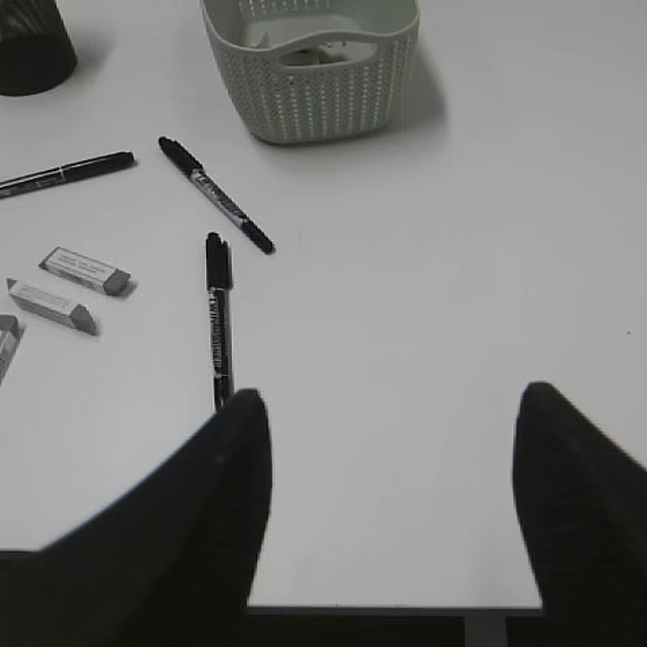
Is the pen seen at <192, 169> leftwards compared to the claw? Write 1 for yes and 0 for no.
1
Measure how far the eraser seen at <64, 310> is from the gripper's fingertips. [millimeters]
341 millimeters
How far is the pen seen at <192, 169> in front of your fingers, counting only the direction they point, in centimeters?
38.5 centimeters
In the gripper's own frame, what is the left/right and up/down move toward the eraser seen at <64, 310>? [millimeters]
left 193 millimeters / down 98 millimeters
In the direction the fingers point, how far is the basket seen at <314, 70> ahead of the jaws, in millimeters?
377 millimeters
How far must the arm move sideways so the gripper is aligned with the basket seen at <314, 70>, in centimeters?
left 4.8 centimeters
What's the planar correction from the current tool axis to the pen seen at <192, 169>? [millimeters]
left 142 millimeters / down 42 millimeters
